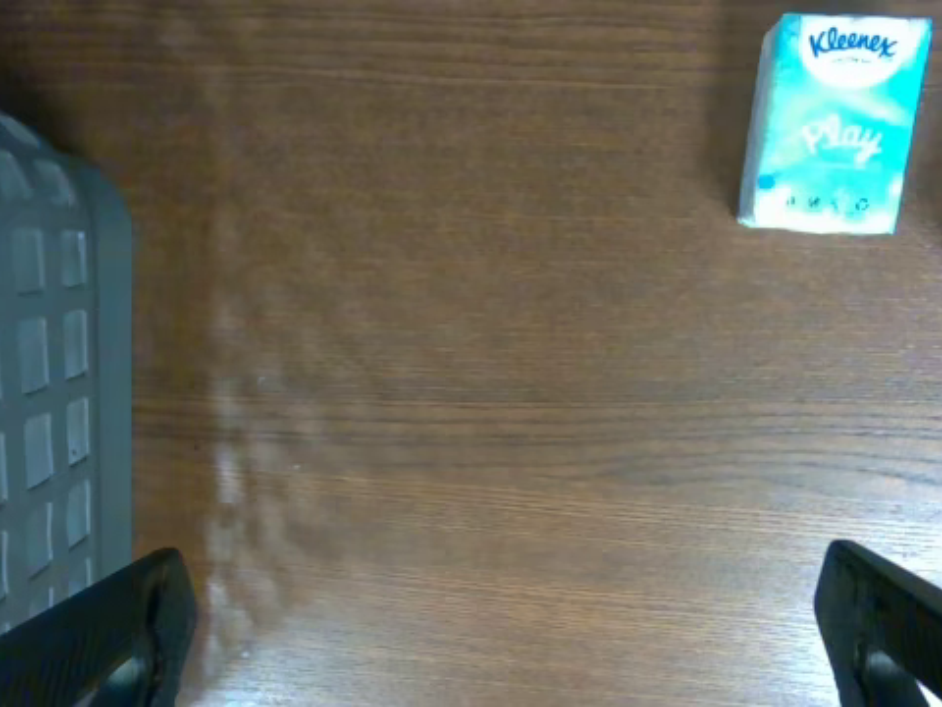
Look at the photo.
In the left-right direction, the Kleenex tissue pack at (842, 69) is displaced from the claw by 12.0 cm to the right.
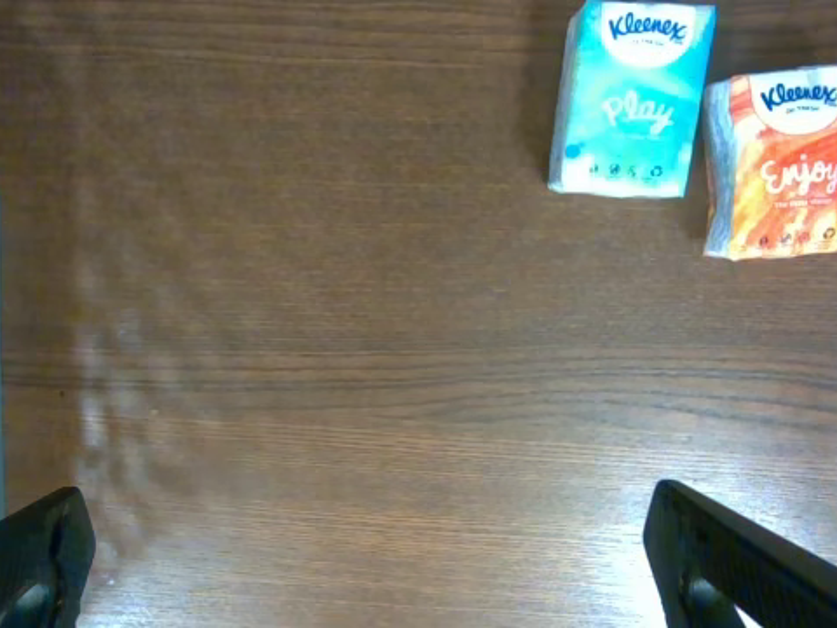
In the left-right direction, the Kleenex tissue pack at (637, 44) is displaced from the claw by 10.6 cm to the right.
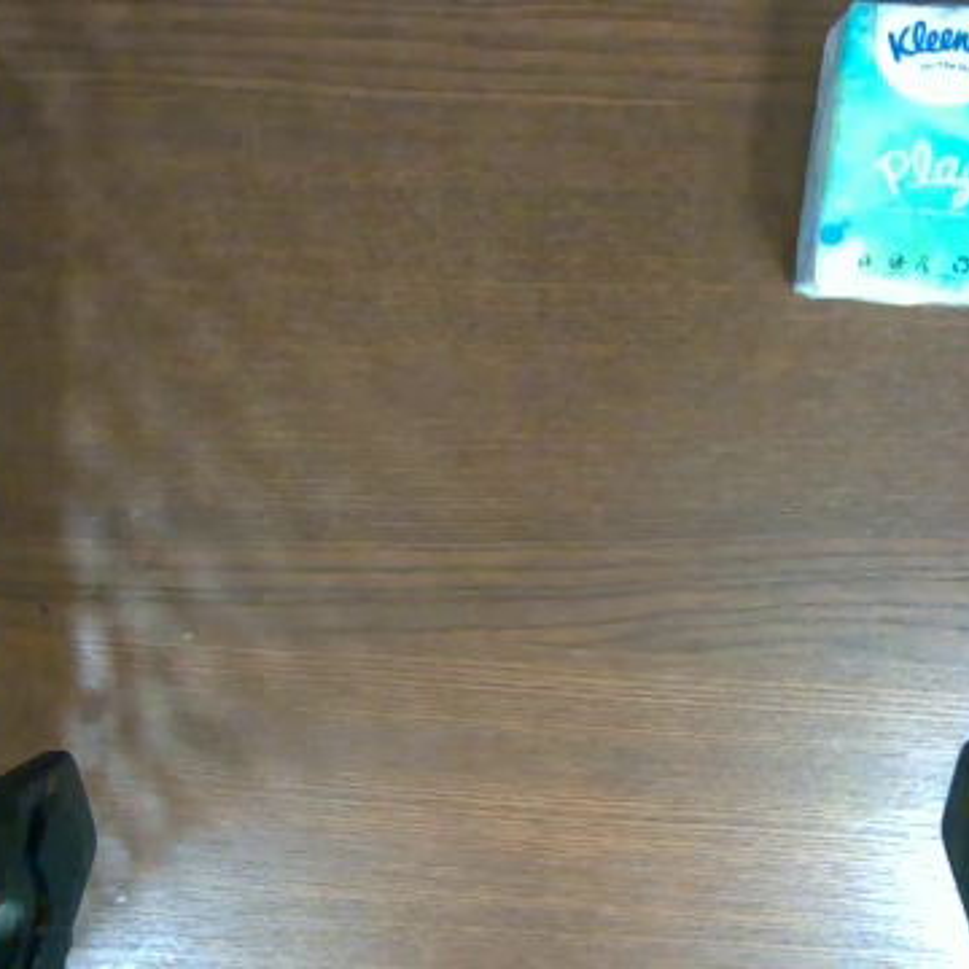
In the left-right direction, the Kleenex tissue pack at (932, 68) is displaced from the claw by 10.7 cm to the right.
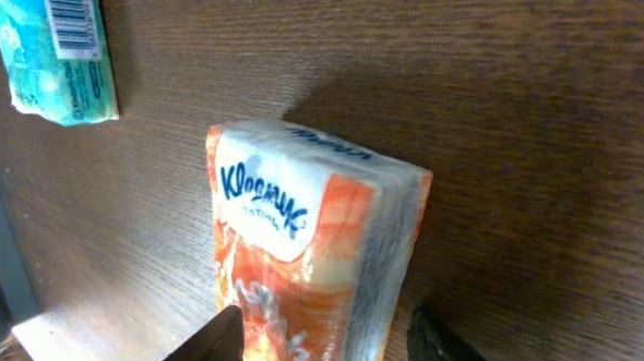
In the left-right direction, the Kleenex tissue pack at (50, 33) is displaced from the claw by 10.9 cm to the left.
